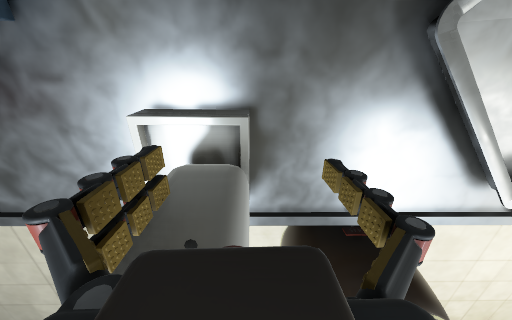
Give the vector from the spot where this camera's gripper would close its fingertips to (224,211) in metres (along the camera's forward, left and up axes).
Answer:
(0.022, 0.022, -0.042)

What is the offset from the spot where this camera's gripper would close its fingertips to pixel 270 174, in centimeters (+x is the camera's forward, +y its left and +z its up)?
(20.6, -3.6, -2.0)

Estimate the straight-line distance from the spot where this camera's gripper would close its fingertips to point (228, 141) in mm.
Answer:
148

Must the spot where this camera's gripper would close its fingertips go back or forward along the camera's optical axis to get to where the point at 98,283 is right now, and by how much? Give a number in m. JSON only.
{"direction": "back", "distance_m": 0.118}

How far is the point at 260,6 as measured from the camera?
0.868 ft

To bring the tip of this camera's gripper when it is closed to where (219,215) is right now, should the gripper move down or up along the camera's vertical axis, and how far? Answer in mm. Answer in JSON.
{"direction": "down", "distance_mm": 44}

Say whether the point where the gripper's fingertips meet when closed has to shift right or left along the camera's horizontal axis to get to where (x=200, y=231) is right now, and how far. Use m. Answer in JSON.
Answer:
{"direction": "left", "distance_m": 0.037}

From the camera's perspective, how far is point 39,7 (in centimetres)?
26.2

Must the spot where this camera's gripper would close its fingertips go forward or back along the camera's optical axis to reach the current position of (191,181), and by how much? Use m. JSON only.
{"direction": "forward", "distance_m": 0.067}

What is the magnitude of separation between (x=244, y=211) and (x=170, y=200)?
3.04 inches

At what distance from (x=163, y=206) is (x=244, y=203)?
0.08 m

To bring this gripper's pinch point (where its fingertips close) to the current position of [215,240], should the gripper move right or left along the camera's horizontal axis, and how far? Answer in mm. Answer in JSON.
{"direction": "left", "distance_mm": 24}

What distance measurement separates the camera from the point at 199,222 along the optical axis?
0.570ft

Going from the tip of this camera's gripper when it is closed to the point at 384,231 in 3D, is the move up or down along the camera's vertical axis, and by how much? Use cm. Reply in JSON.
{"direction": "down", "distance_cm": 2.8}

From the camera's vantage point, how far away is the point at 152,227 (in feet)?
0.55

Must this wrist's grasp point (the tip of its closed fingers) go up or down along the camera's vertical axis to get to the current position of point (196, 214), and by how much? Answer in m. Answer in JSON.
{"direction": "down", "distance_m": 0.043}

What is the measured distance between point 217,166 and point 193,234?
0.12m

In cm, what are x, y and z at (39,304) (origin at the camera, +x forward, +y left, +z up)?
(195.9, 214.8, -143.4)

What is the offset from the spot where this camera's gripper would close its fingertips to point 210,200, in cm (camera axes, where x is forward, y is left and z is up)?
(3.4, 3.8, -3.4)

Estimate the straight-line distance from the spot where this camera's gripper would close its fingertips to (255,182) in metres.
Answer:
0.22
